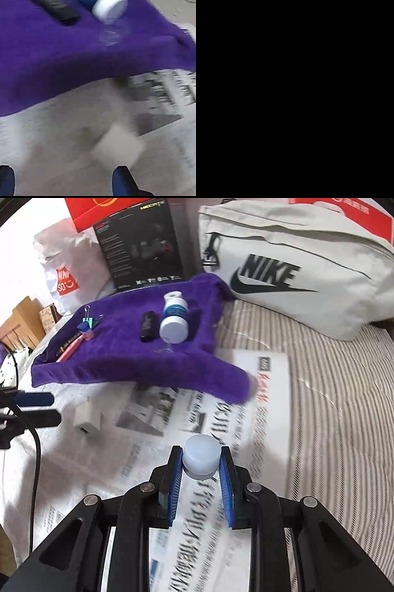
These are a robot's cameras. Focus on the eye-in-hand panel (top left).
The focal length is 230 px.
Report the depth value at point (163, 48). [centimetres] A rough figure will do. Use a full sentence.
Point (163, 48) sits 22 centimetres from the camera.
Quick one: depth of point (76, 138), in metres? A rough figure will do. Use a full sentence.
The distance between the lens and point (76, 138) is 0.17 metres.
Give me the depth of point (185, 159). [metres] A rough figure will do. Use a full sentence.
Along the camera's viewing axis, point (185, 159) is 0.20 metres out.
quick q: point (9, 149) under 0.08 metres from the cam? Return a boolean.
False
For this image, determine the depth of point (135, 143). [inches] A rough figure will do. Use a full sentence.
Looking through the camera, point (135, 143) is about 6 inches away.
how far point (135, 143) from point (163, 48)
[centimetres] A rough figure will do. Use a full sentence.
Point (163, 48) lies at a distance from point (135, 143) of about 11 centimetres.
